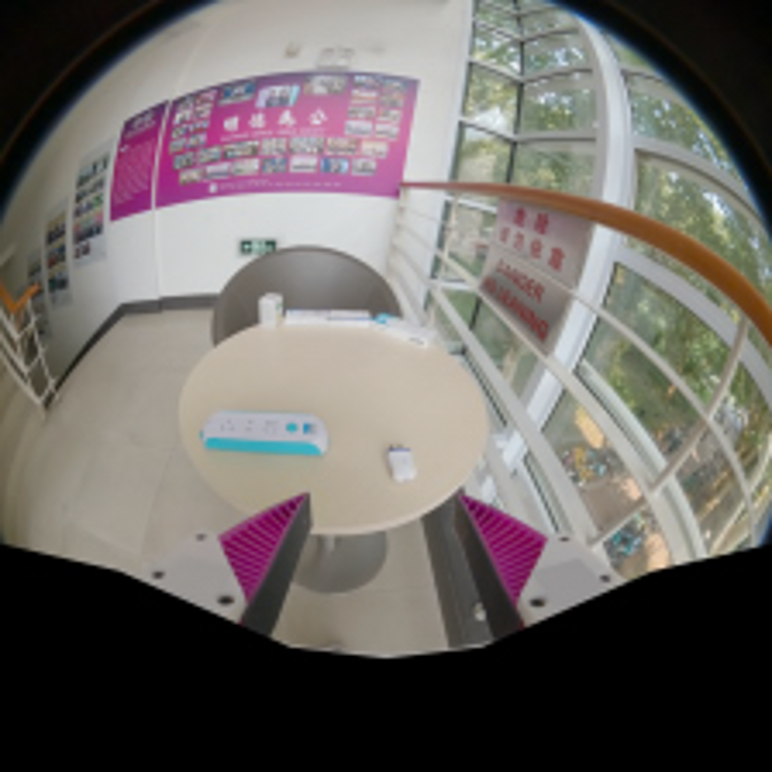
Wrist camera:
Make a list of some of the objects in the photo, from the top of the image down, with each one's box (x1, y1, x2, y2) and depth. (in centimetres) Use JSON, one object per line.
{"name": "green exit sign", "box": [238, 238, 276, 255], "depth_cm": 218.3}
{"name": "gray chair", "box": [210, 245, 403, 345], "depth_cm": 126.6}
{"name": "white box", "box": [258, 293, 283, 327], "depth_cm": 67.6}
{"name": "white box", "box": [286, 310, 327, 327], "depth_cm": 73.5}
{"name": "white box", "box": [327, 310, 372, 327], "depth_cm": 75.6}
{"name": "white box", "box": [372, 314, 434, 348], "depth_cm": 74.7}
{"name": "white blue power strip", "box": [200, 410, 327, 455], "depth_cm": 39.9}
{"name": "white box", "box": [389, 445, 417, 482], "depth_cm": 41.3}

